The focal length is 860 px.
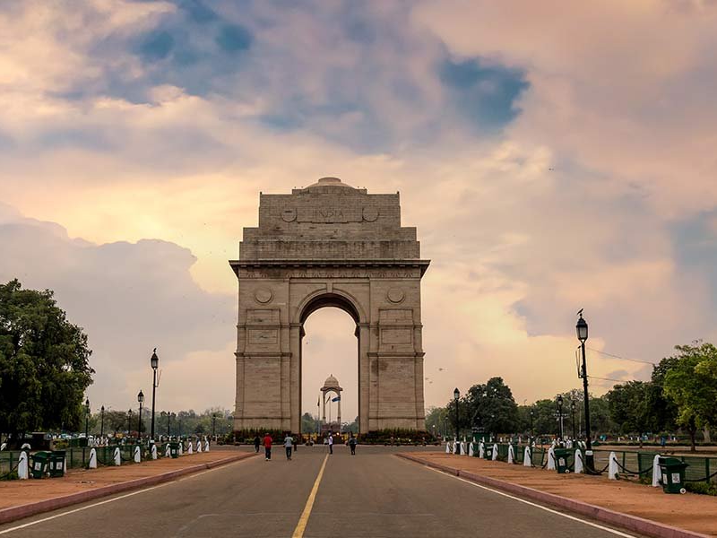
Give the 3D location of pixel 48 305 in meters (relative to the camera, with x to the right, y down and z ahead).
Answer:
(-20.67, 2.42, 56.65)

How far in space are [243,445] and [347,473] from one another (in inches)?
1622

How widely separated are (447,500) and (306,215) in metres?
60.6

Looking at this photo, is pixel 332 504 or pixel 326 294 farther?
pixel 326 294

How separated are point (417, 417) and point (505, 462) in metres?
32.6

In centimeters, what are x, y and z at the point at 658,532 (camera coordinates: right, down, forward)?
(483, 425, 1413)

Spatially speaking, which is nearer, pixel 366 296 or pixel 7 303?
pixel 7 303

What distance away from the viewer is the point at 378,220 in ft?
260

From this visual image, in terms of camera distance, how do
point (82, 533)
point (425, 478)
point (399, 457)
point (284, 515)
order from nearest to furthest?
1. point (82, 533)
2. point (284, 515)
3. point (425, 478)
4. point (399, 457)

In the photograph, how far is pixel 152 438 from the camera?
2022 inches

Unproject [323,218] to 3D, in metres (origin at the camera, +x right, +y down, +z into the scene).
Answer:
(-3.30, -4.67, 79.43)

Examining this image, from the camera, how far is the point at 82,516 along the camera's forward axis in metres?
16.2

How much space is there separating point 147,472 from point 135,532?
1793cm

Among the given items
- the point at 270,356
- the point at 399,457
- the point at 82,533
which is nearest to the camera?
the point at 82,533

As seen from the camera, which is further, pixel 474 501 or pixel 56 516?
pixel 474 501

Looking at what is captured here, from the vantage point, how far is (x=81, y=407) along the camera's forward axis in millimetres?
57604

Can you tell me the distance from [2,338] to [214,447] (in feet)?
75.0

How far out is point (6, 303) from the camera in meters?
55.5

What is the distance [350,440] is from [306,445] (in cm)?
2343

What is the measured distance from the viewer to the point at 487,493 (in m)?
22.7

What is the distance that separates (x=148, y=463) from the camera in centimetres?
4003

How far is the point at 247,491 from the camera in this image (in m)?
22.6

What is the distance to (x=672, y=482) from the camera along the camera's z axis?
22.0 meters
